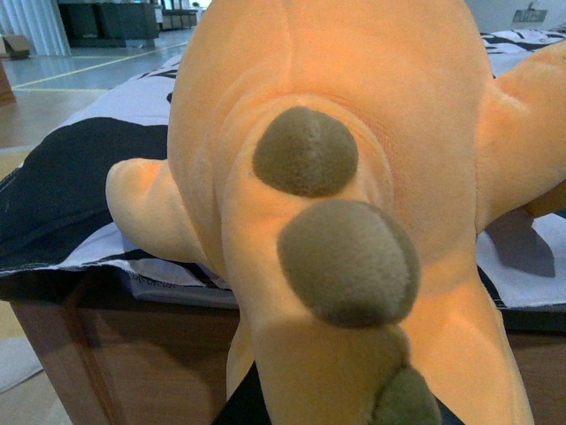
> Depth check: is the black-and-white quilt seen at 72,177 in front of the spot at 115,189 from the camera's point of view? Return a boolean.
False
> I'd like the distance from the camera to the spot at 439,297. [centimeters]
Around 10.4 cm.
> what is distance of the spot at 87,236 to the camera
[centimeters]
I'd estimate 17.7 cm.
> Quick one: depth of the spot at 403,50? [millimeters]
Roughly 89 mm from the viewpoint.
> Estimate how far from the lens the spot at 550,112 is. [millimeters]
Depth: 104 mm.
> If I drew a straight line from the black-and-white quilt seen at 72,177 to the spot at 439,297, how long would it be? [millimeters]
About 188 mm.
